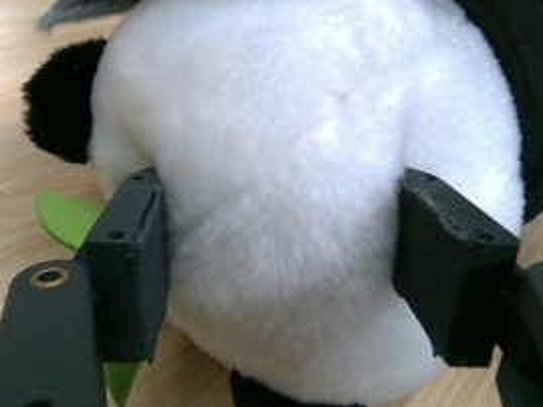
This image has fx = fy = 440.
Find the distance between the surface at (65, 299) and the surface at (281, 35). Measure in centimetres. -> 7.4 cm
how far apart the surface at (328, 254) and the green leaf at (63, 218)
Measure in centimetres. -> 10.4 cm
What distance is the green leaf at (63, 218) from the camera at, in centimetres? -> 15.0 cm
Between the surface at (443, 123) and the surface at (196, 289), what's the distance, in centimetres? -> 7.2 cm
